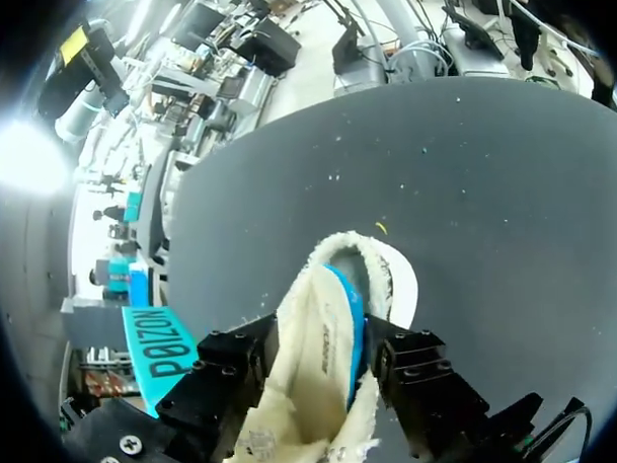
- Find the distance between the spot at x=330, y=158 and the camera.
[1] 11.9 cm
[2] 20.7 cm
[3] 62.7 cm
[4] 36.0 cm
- 2
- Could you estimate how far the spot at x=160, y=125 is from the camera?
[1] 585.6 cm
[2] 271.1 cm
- 2
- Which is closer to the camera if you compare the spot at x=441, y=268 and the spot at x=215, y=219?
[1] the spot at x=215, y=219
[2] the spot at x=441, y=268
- 2
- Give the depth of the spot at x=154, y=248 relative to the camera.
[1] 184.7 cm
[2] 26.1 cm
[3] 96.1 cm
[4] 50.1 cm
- 3
